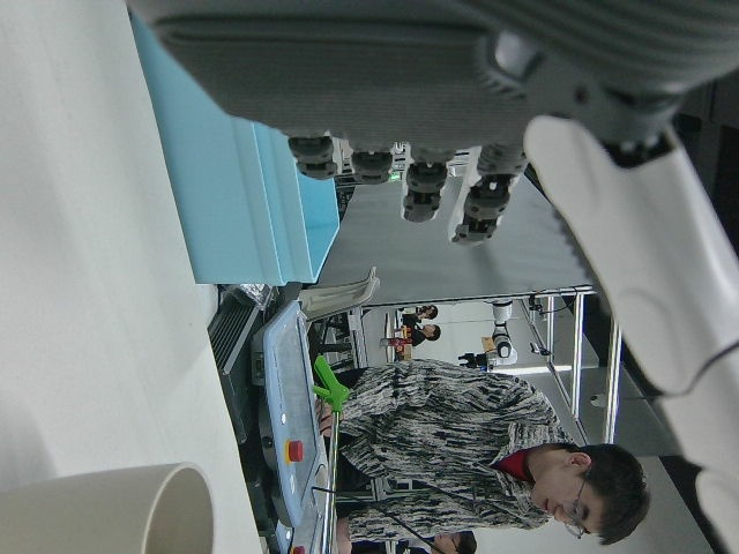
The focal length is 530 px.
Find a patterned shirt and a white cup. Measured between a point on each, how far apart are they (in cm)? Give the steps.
Patterned shirt: at (432, 421), depth: about 156.4 cm
White cup: at (150, 508), depth: about 23.4 cm
Offset in the image plane: about 42.9 cm
Depth offset = 156.4 - 23.4 = 133.0 cm
Distance = sqrt(offset in the image plane^2 + depth offset^2) = sqrt(42.9^2 + 133.0^2) = 139.7 cm
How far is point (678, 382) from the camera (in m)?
0.081
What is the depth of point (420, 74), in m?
0.077
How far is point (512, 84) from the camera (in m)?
0.077
